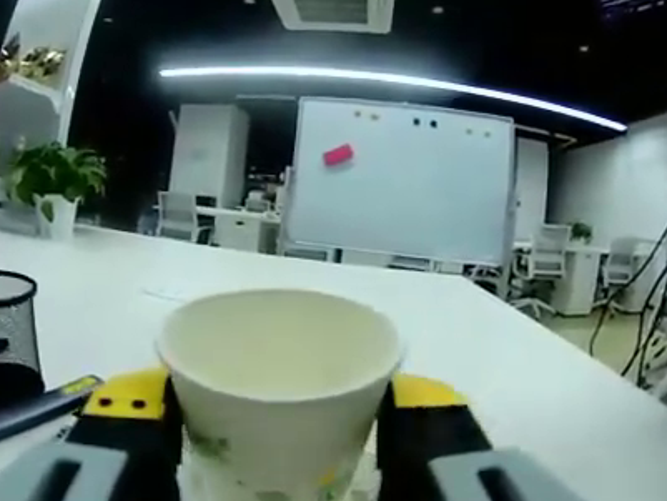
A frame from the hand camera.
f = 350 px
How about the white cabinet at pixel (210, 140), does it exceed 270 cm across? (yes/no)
No
